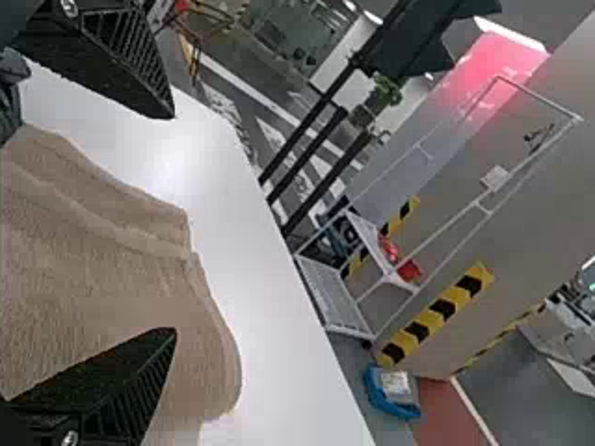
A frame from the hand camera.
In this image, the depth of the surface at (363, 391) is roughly 78.1 in.
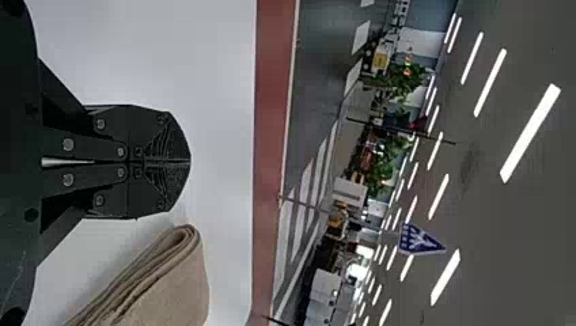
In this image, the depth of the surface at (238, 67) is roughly 19.0 in.
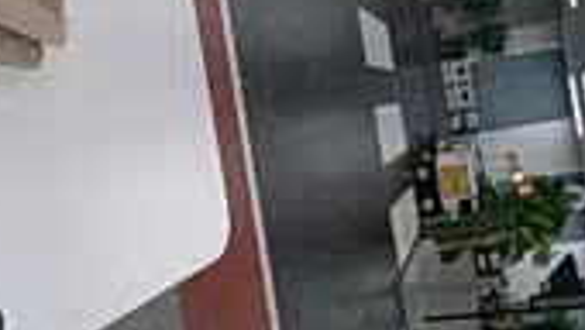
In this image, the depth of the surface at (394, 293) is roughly 250.5 in.
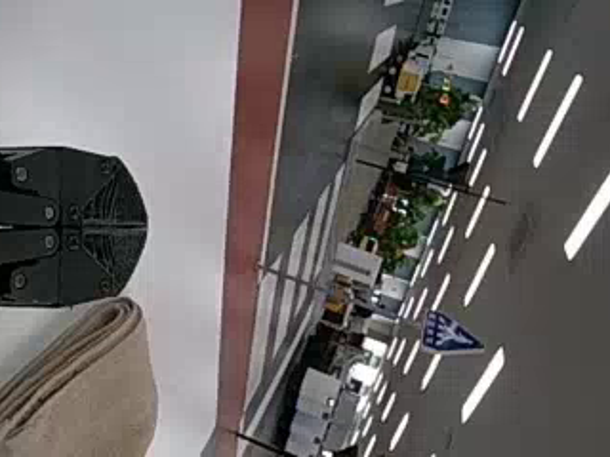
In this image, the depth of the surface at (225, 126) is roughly 21.5 in.
